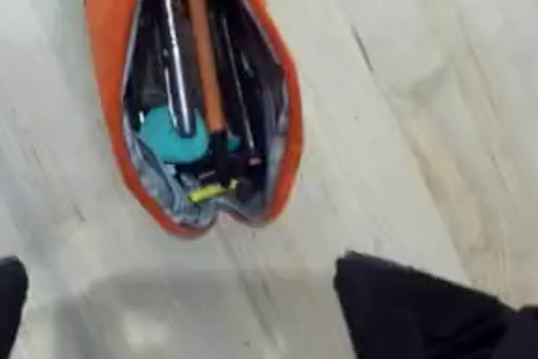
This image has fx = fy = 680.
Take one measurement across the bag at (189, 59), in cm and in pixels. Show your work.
Actual size ≈ 10.0 cm
Edge pixels: (94, 76), (285, 44)
Size in pixels = sqrt((285 - 94)^2 + (76 - 44)^2) = 194 px
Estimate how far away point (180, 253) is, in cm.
43.7
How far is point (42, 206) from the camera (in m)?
0.435
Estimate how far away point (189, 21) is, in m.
0.403
